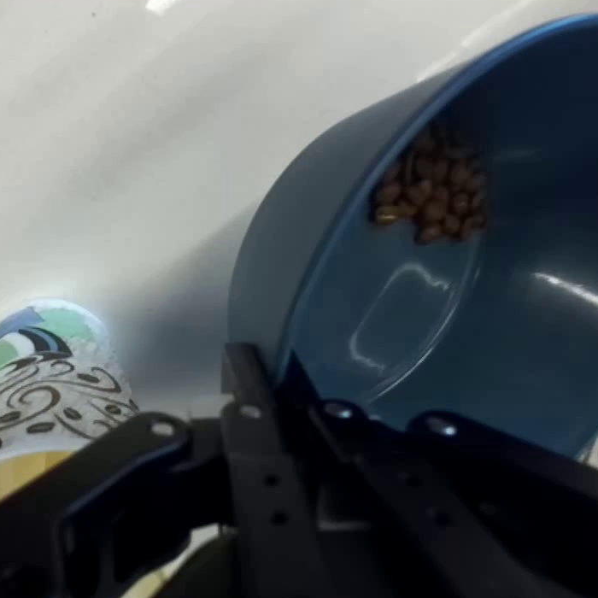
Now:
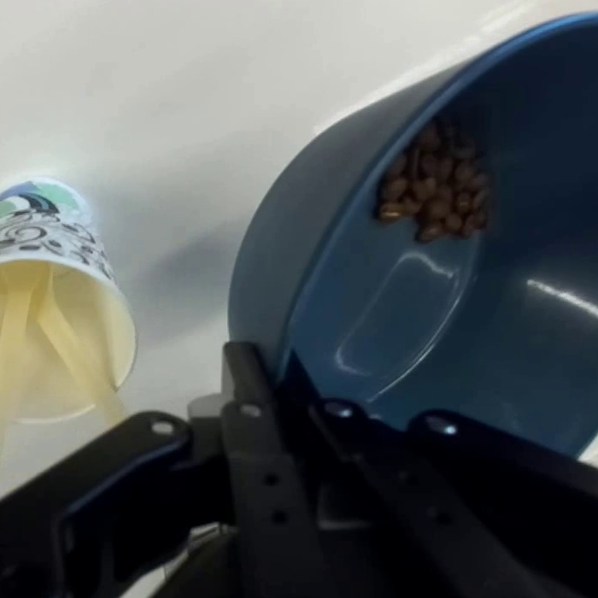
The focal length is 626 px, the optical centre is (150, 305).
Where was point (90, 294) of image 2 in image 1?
hidden
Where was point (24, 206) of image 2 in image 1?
[27, 351]
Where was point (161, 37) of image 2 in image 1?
[175, 125]
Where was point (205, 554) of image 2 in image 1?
on the gripper
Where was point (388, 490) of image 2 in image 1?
on the gripper
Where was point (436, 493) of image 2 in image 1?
on the gripper
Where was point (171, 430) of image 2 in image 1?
on the gripper
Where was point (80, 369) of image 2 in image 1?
hidden
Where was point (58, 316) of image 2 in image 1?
hidden
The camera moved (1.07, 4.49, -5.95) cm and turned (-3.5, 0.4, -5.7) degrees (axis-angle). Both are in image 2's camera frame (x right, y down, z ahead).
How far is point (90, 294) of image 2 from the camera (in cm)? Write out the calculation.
Match in image 1: hidden, so can't triangulate
Estimated depth ≈ 30.1 cm
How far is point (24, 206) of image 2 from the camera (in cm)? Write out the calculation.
Match in image 1: (27, 351)
Lens distortion: small
With the camera's turn undone = (27, 351) rotated by (3.5, -0.4, 5.7) degrees = (21, 300)
Parallax in y = 300 - 206 = 94 px
Pixels from centre = 300 - 305 = -5 px
Depth = (focal length * move down - pixels from centre * move ahead) / parallax = (626 * 4.49 - (-5) * (-5.95)) / 94 = (2810.74 - 29.75) / 94 = 2780.99 / 94 = 29.6 cm
